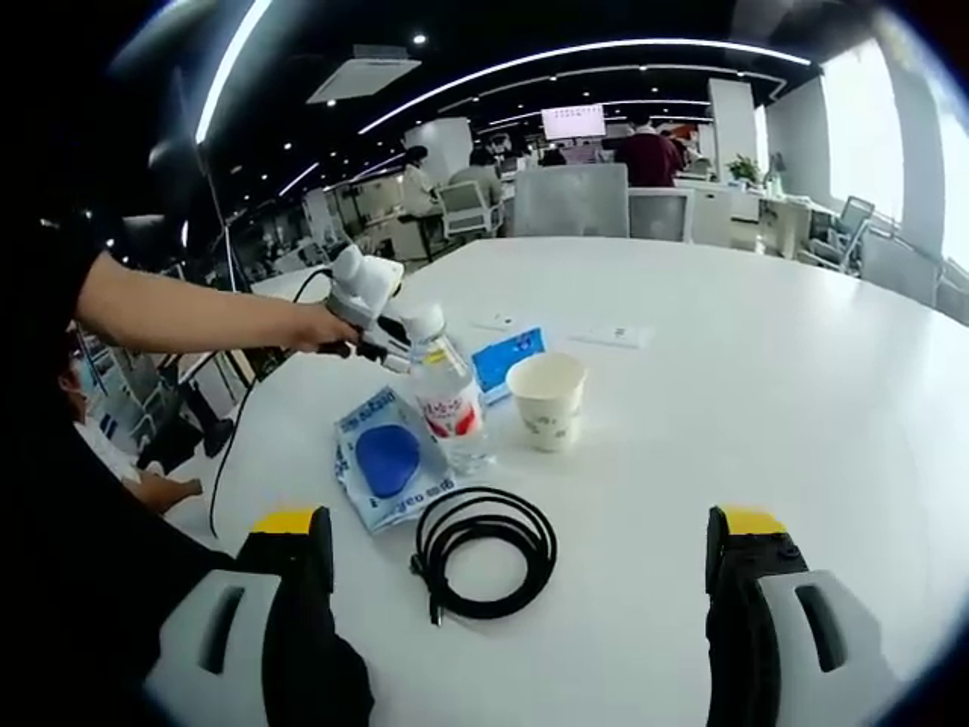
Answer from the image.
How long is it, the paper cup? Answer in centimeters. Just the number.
9.5
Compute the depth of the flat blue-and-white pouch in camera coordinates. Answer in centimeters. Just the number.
34.1
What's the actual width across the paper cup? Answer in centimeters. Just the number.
6.4
